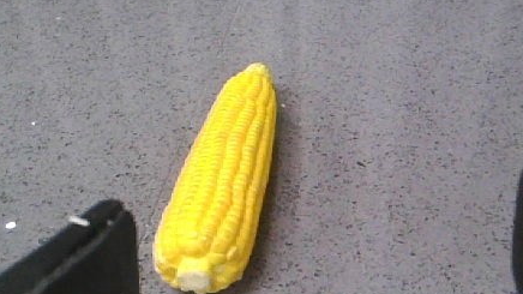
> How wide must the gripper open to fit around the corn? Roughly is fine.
About 46 millimetres
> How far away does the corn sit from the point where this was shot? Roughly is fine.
About 288 millimetres
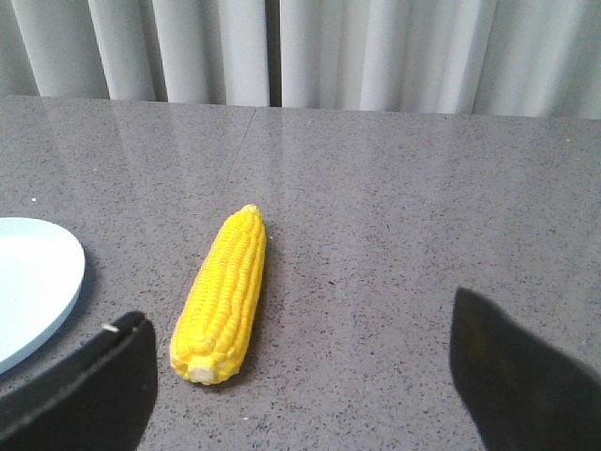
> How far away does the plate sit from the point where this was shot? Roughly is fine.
About 402 millimetres
